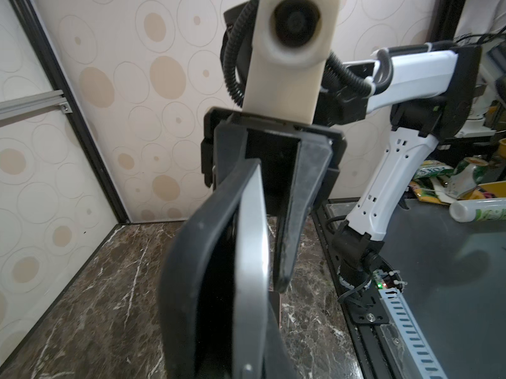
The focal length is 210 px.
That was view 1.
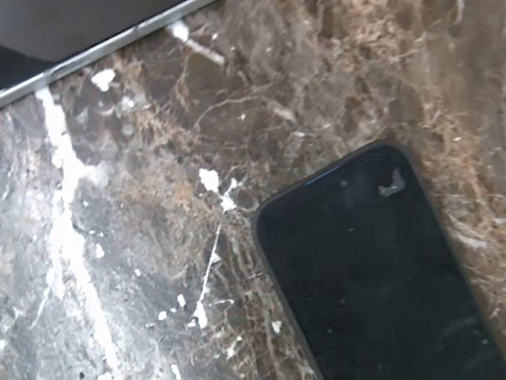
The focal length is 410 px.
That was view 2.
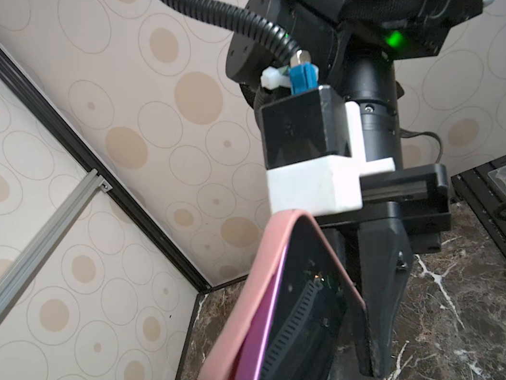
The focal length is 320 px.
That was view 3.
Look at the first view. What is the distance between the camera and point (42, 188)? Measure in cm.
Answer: 54.8 centimeters from the camera.
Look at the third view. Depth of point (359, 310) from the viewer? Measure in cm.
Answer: Roughly 15.5 centimeters.
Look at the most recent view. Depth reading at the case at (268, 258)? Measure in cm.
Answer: The case at (268, 258) sits about 10.1 centimeters away.
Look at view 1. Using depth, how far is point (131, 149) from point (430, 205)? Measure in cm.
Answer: I get 99.3 centimeters.
